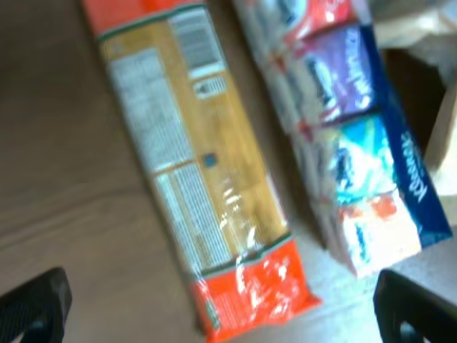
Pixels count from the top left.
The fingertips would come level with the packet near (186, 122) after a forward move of 0.140 meters.
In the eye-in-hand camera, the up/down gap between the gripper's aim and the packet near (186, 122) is 0.011 meters up.
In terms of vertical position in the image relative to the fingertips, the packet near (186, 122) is further up.
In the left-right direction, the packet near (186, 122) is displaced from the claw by 0.027 meters to the left.
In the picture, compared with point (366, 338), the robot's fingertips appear higher.
